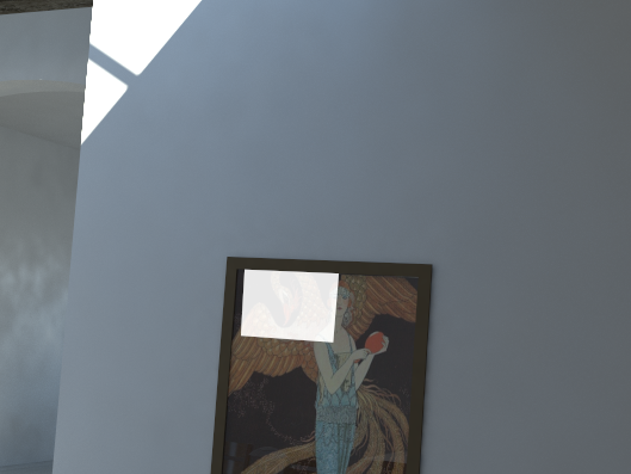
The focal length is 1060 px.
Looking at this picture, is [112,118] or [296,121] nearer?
[296,121]

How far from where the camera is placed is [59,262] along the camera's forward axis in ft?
32.3

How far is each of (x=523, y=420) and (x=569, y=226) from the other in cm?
60

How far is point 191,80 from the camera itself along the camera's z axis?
3.80m

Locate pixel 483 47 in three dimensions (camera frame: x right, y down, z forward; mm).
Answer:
(530, -599, 3374)

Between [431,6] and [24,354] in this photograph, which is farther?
[24,354]

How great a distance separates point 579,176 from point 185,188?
1.37 meters

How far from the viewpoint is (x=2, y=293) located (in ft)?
29.9

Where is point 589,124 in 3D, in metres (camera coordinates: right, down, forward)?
(0.82, -0.34, 3.21)

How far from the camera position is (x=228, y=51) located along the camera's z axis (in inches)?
148

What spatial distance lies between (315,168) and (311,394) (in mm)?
751

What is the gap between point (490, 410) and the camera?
3.23 m

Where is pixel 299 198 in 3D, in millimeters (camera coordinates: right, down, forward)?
(-53, -129, 3571)

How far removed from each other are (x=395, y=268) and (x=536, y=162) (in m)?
0.55

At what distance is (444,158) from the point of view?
11.1 feet

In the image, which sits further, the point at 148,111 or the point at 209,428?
the point at 148,111

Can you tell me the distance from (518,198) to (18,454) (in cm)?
722

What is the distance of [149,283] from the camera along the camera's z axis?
3.78 metres

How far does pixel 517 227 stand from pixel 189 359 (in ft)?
4.02

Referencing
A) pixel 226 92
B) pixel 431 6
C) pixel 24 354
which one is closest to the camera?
pixel 431 6

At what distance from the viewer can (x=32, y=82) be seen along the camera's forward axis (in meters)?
5.81

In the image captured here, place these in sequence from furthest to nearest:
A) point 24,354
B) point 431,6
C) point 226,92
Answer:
point 24,354
point 226,92
point 431,6

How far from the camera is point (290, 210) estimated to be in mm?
3582
